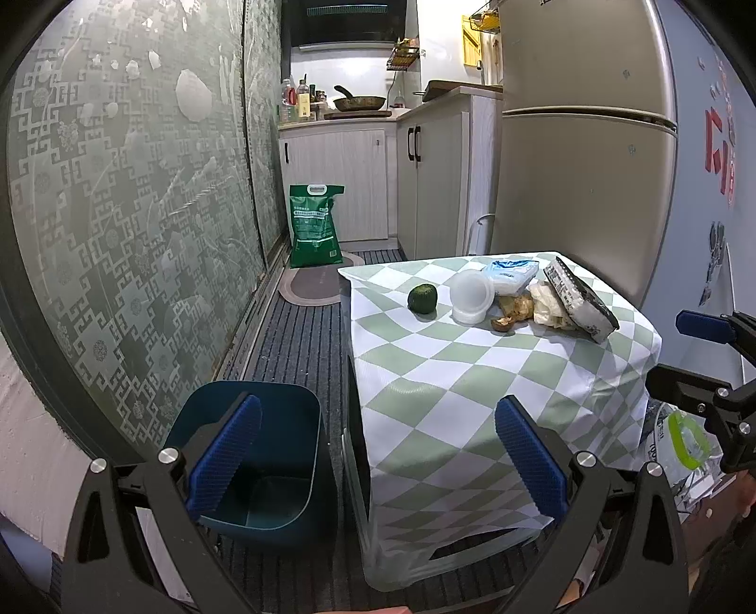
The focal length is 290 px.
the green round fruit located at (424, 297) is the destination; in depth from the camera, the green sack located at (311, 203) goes closer
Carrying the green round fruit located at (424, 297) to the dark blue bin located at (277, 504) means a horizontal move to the left in the frame.
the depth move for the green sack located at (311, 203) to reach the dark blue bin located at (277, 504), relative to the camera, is closer
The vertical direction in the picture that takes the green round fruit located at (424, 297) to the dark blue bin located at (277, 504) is down.
